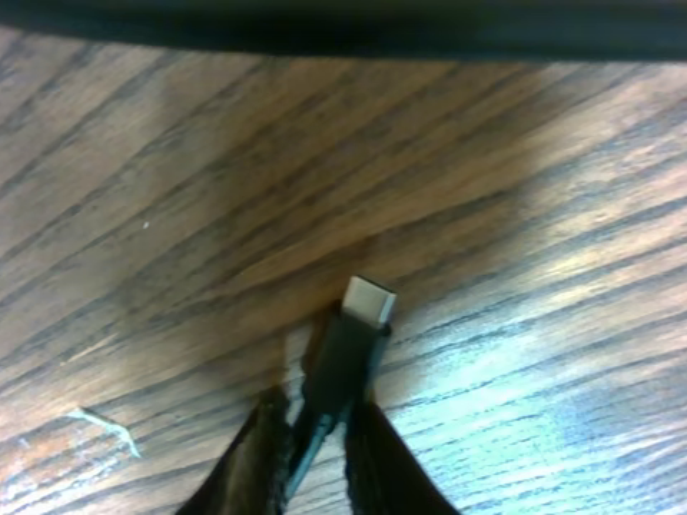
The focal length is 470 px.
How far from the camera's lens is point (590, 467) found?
4.00 inches

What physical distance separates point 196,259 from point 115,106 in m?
0.029

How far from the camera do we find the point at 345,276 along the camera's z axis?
8.5 centimetres

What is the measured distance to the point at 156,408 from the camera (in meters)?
0.098

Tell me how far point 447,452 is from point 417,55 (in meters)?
0.080

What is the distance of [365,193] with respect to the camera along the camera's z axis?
0.260ft

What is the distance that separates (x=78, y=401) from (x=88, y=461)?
0.017 metres

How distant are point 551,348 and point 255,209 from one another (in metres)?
0.062

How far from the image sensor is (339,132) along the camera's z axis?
75mm

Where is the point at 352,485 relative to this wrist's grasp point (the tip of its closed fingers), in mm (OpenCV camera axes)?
(5, 13, 1)

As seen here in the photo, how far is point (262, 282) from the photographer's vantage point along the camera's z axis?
0.282 ft

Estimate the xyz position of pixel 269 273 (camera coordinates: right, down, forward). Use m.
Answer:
(-0.014, 0.003, 0.085)

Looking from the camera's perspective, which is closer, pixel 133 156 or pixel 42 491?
pixel 133 156

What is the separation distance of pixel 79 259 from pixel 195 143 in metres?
0.032

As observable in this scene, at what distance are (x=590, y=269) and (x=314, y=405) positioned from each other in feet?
0.189

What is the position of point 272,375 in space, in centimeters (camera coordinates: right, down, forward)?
(-1.4, 2.4, 9.4)

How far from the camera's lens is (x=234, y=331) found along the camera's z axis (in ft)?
0.295

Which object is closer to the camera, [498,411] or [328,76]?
[328,76]

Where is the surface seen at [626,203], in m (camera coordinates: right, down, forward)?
(0.048, -0.009, 0.079)

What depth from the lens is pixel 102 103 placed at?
74 millimetres

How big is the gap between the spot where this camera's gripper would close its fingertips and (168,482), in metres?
0.043

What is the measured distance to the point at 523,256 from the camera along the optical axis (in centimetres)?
8.3

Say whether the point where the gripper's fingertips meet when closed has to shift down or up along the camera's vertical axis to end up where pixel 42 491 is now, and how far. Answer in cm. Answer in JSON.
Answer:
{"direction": "down", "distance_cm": 2.1}

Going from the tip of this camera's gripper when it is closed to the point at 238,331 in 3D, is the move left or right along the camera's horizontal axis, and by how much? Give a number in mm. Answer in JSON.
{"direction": "left", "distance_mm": 18}
